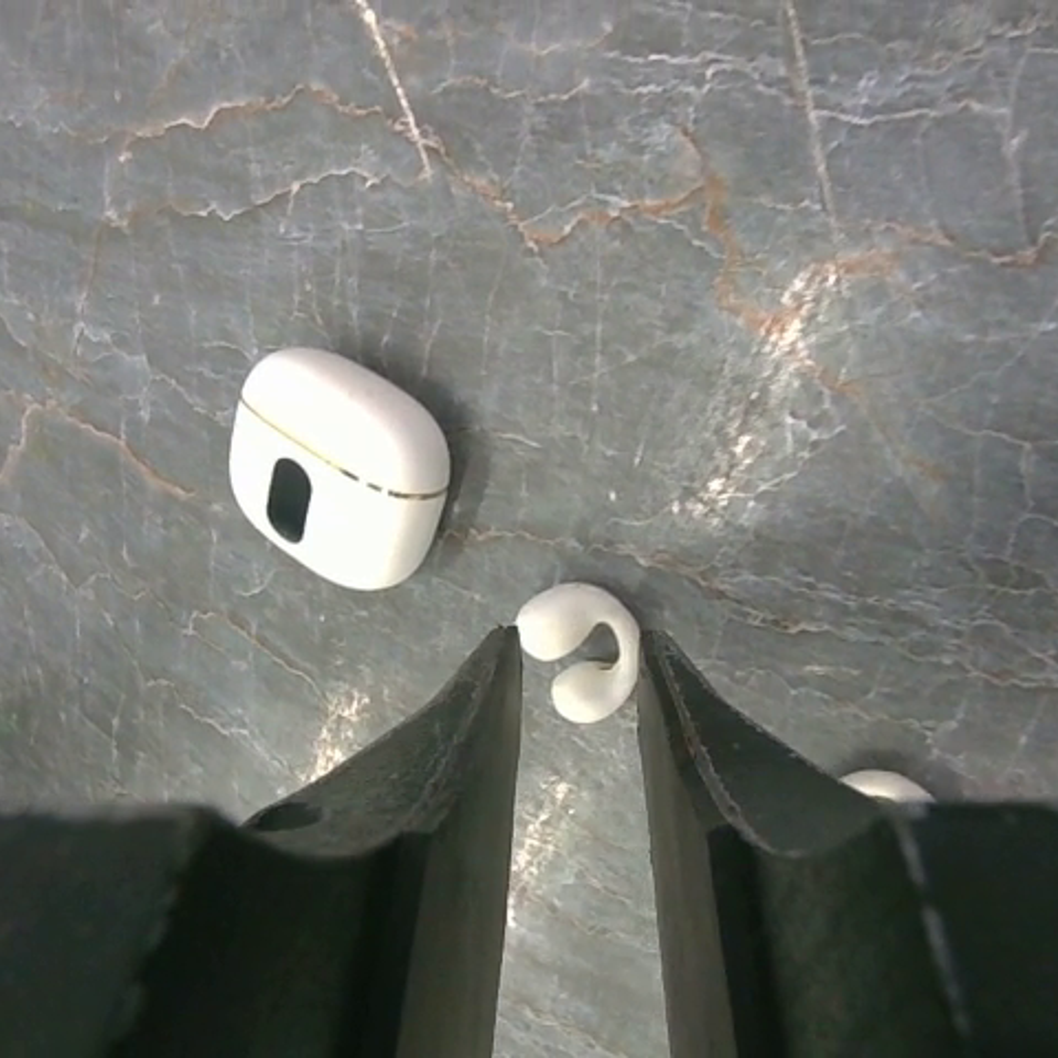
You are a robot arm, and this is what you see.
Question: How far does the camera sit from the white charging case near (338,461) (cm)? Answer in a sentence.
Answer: The depth is 17 cm.

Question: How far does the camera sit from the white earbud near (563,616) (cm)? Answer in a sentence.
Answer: The depth is 17 cm.

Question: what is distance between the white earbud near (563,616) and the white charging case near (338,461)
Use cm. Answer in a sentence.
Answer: My estimate is 5 cm.

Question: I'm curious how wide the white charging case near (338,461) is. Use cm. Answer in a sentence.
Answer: It's about 5 cm across.

